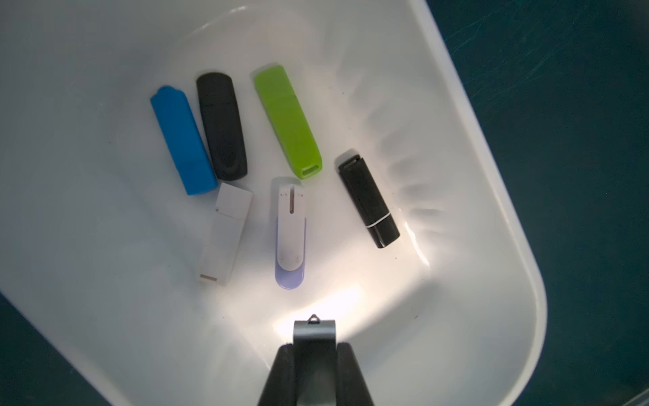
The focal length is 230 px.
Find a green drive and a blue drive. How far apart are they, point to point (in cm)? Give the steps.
Green drive: at (286, 121), depth ≈ 12.9 cm
Blue drive: at (183, 140), depth ≈ 12.3 cm
Difference across the image ≈ 5.7 cm
Depth difference = 12.9 - 12.3 = 0.6 cm
Total distance = √(difference across the image² + depth difference²) = √(5.7² + 0.6²) = 5.7 cm
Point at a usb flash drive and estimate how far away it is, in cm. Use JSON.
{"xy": [313, 331], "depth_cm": 8.1}
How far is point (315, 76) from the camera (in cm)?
13.5
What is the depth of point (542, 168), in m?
0.170
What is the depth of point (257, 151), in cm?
13.6
